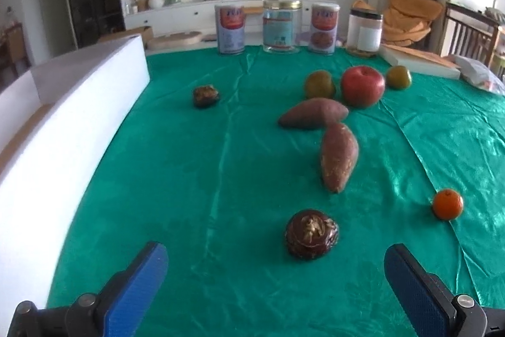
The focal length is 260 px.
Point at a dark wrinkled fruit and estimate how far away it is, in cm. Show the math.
Pixel: (311, 232)
Edge pixels: (290, 253), (328, 216)
Size in the image = sqrt((328 - 290)**2 + (253 - 216)**2) = 53 px
Physical size ~ 4.2 cm
Depth = focal length * physical size / size in the image = 260 * 4.2 / 53 = 20.6 cm
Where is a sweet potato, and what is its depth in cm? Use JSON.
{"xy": [340, 148], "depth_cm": 24.7}
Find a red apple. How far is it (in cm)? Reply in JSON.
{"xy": [363, 85], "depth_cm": 34.1}
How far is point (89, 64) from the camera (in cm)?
37.0
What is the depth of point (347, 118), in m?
0.351
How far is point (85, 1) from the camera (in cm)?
198.8
